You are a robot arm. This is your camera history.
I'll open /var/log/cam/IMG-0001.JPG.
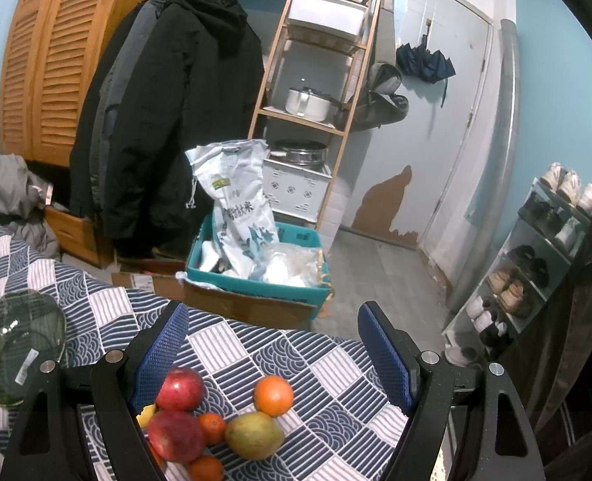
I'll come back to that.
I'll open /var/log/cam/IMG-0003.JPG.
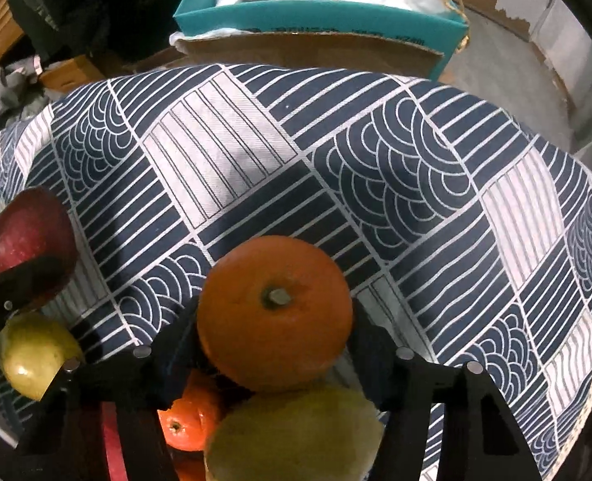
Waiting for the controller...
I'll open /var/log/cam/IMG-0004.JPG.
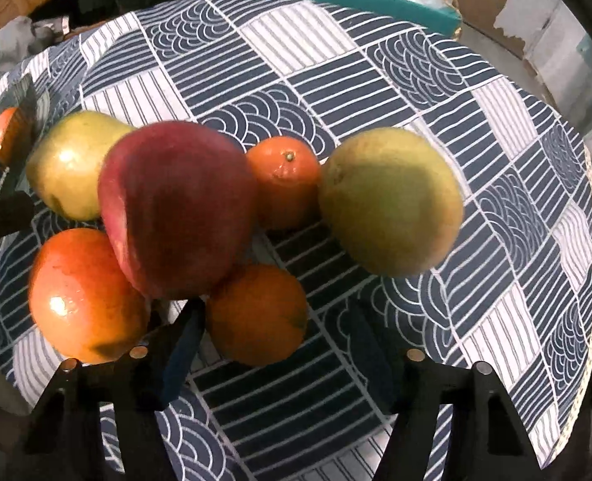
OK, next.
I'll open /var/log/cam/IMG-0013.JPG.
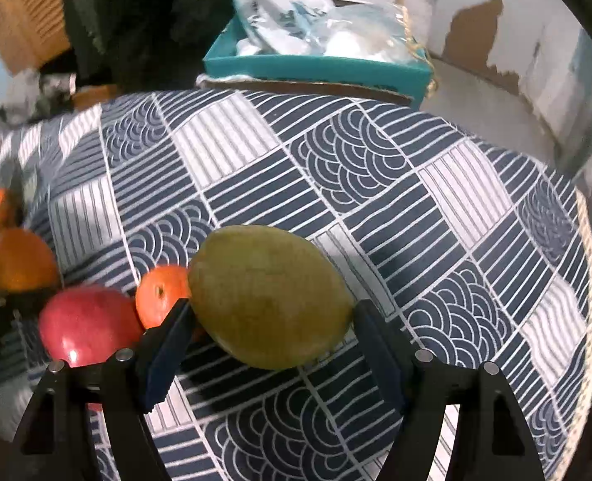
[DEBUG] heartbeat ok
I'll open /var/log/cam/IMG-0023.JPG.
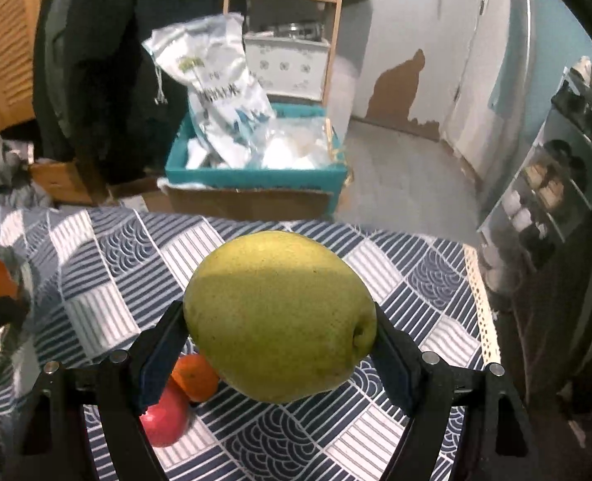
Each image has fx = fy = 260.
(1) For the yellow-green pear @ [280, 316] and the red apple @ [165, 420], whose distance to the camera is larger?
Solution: red apple
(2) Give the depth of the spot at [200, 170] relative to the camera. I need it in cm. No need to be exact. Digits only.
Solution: 43
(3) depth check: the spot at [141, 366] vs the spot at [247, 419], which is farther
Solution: spot at [247, 419]
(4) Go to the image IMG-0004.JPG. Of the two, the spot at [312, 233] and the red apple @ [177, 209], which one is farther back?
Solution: spot at [312, 233]
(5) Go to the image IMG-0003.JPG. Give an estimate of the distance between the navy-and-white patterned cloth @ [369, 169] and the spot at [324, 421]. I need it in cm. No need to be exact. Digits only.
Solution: 12
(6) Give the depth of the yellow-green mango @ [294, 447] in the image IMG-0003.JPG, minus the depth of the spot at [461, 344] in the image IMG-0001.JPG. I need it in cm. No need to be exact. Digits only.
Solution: -96
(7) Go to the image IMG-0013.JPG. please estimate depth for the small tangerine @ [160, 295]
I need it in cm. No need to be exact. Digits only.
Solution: 12
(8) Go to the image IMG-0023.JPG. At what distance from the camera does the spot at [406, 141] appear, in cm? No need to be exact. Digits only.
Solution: 142
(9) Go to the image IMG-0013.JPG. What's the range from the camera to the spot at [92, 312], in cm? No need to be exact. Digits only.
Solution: 9
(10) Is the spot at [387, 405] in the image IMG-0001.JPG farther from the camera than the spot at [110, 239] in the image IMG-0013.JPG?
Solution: Yes.
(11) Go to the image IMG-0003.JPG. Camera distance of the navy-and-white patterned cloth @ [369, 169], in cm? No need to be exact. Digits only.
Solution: 13
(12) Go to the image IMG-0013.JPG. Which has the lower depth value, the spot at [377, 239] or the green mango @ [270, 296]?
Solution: green mango @ [270, 296]
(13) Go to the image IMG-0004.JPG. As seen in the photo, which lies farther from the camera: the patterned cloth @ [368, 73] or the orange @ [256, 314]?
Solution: patterned cloth
